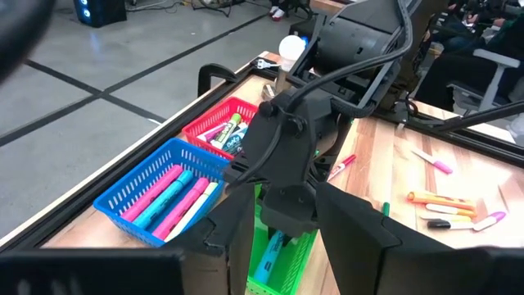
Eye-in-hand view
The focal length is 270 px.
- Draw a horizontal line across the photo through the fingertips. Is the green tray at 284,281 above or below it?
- The green tray at 284,281 appears below the fingertips in the photo.
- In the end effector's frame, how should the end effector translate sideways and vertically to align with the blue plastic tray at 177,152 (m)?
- Aligning the claw with the blue plastic tray at 177,152 in the gripper's frame takes 0.147 m to the left and 0.090 m down.
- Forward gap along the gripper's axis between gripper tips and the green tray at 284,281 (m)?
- 0.155 m more.
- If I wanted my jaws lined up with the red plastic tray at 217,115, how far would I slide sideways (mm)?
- From here, 100 mm to the left.
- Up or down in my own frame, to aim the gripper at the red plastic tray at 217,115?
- In the gripper's own frame, pointing straight at the red plastic tray at 217,115 requires the gripper to move down.
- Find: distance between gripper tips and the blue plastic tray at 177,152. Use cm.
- About 34.1 cm from the blue plastic tray at 177,152.
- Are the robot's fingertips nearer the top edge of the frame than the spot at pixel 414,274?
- Yes.
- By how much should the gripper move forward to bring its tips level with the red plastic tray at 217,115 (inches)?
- Roughly 15.8 in.
